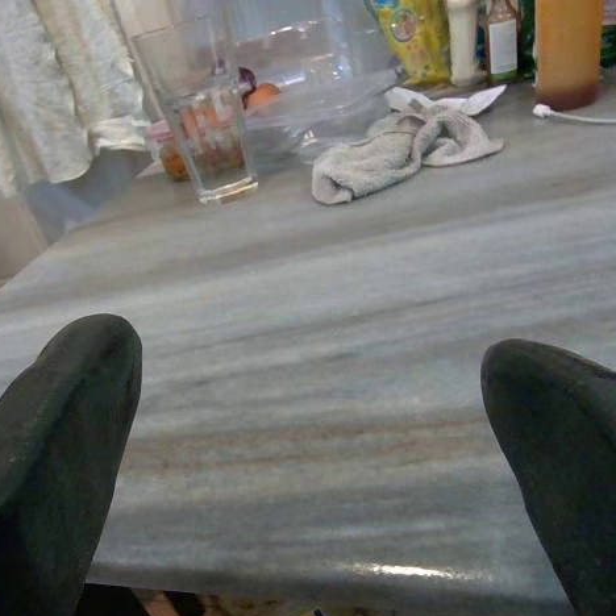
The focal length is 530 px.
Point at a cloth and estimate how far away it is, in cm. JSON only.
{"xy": [435, 137], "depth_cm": 42.2}
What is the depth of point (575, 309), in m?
0.224
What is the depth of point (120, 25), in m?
0.727
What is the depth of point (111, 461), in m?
0.086
